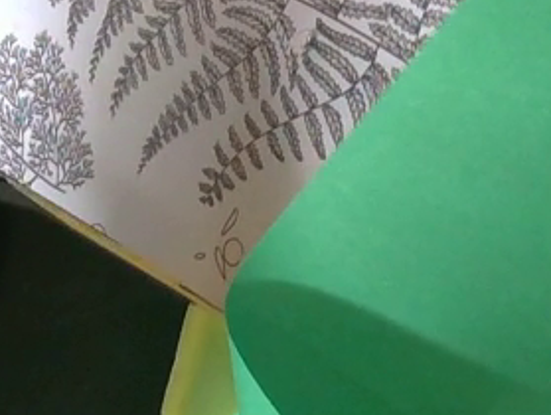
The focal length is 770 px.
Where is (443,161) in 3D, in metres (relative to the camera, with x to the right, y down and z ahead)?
(0.027, -0.008, 0.126)

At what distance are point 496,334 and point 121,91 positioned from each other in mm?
114

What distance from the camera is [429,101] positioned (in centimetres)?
12.8

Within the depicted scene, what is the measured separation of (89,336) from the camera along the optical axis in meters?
0.12

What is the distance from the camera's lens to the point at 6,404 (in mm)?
116

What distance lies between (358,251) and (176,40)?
78 mm

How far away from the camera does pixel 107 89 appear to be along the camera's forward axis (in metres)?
0.20

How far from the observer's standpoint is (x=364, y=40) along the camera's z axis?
0.493 feet

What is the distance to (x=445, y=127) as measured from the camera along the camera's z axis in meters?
0.13

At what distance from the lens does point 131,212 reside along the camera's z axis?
0.19 metres

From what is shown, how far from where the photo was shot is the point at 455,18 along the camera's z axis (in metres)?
0.13

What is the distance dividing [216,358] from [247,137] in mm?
51

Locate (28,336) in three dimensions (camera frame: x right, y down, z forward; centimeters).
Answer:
(-3.7, 1.9, 11.5)

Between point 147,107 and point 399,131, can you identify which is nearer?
point 399,131

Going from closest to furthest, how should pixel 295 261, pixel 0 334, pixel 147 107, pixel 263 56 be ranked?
pixel 0 334 < pixel 295 261 < pixel 263 56 < pixel 147 107

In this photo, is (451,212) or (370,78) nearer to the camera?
(451,212)

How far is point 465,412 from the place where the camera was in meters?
0.12

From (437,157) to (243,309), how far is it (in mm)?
46

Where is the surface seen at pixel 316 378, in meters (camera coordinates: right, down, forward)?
(0.007, 0.030, 0.135)

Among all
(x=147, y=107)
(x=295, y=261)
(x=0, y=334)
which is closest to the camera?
(x=0, y=334)

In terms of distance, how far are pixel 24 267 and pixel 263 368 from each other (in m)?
0.05

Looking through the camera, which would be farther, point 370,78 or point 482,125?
point 370,78

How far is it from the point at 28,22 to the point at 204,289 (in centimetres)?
9.8
